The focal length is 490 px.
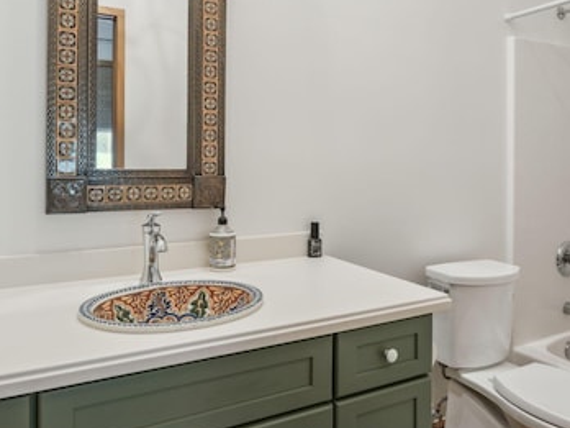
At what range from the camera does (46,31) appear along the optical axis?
50.9 inches

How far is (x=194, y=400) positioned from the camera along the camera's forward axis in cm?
103

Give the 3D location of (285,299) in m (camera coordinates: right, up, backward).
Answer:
(0.00, -0.22, -1.31)

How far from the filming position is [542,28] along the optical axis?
2363mm

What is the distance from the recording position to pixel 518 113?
7.47 feet

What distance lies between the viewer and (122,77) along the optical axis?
140 cm

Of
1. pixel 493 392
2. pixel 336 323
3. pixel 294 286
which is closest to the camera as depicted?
pixel 336 323

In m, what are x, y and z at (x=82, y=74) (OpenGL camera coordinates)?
(-0.58, 0.40, -1.34)

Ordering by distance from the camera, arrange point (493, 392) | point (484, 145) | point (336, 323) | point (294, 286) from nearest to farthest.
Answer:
point (336, 323) < point (294, 286) < point (493, 392) < point (484, 145)

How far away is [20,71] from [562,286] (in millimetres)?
2507

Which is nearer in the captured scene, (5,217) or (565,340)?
(5,217)

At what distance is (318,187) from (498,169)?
3.28 ft

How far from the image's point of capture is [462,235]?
2209 millimetres

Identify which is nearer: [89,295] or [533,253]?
[89,295]

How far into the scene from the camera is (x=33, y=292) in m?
1.30

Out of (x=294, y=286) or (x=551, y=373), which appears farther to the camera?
(x=551, y=373)

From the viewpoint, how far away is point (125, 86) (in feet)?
4.63

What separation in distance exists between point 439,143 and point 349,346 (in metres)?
1.19

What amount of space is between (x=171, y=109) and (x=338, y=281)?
0.73 meters

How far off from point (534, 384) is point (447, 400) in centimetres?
43

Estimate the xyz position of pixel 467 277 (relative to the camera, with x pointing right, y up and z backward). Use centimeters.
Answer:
(68, -23, -190)

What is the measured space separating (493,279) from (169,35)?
146 centimetres

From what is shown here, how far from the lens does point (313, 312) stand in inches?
47.3
